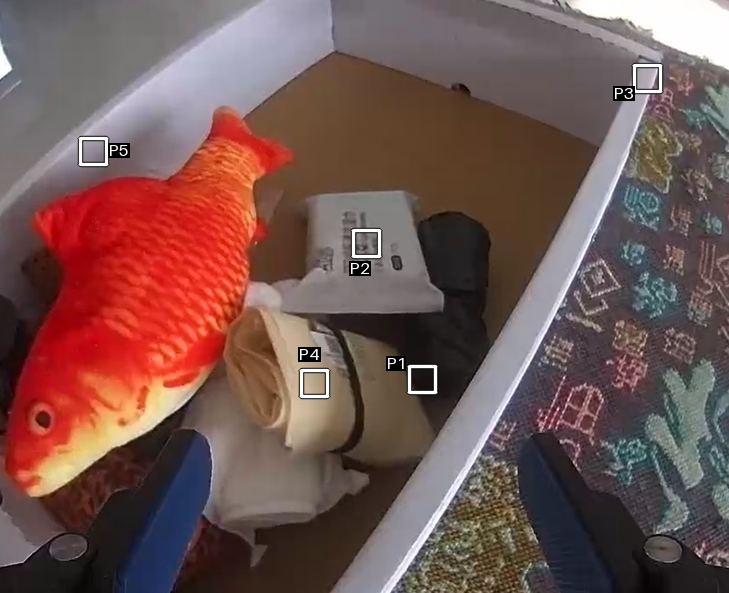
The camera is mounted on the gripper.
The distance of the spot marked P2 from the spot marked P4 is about 11.0 centimetres.
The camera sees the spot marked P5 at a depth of 32.6 centimetres.
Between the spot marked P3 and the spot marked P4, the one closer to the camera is the spot marked P4.
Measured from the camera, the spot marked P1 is 29.2 centimetres away.
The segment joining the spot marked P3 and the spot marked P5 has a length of 38.7 centimetres.
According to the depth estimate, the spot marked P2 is 31.3 centimetres from the camera.
